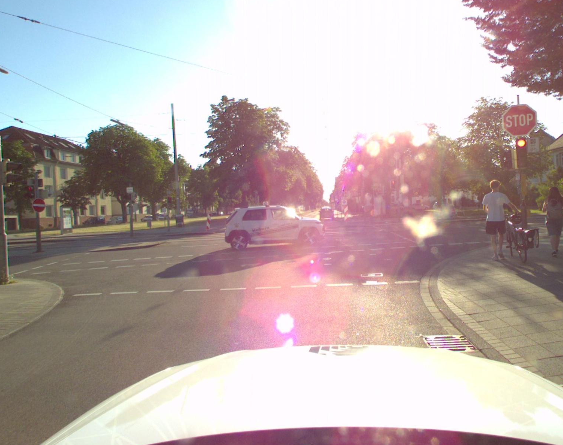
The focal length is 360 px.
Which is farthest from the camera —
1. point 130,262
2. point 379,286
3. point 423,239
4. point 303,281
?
point 423,239

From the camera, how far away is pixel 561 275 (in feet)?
19.2

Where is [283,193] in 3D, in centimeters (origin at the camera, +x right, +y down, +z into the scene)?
(78, -484, 5987)

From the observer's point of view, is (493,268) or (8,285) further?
(8,285)

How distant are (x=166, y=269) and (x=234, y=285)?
340 cm

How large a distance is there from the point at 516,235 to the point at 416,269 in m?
2.29

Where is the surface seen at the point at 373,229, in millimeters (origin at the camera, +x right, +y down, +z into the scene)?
(5116, 403, 19262)

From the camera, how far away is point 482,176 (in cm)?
3122

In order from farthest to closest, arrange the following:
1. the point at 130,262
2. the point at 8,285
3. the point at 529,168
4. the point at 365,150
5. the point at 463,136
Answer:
the point at 365,150 → the point at 463,136 → the point at 529,168 → the point at 130,262 → the point at 8,285

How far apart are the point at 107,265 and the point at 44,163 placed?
6497 cm

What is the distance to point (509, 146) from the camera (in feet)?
101

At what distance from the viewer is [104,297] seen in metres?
7.25

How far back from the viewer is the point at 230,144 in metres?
37.7

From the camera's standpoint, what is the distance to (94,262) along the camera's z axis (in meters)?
13.0

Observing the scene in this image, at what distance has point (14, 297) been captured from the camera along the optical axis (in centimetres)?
757

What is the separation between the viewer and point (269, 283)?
299 inches

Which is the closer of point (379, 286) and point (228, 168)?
point (379, 286)

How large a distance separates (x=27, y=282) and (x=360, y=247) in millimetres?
9137

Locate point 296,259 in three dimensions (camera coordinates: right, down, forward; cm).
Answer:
(52, 104, 1064)

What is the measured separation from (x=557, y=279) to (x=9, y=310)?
902 centimetres

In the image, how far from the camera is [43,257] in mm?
15215

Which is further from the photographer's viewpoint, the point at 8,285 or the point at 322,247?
the point at 322,247

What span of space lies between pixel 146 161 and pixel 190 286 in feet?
186
